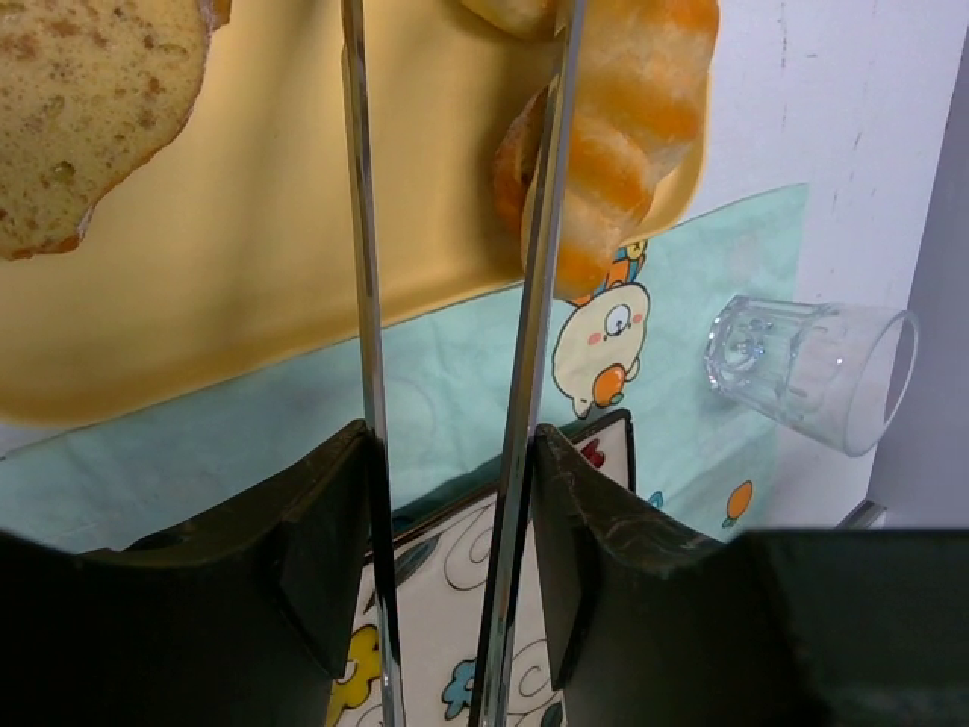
> Teleop check — nudging the hand 20 mm forward, would it still be short of the bread at pixel (99,74)? True or false?
True.
> If you want to line up with the tray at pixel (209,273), is it a left or a right move?
Left.
> aim check on the bread at pixel (99,74), tolerance 50 mm
True or false?
False.
> Does the TCP fall short of the tray after 100 mm along its heading? True or false?
False.
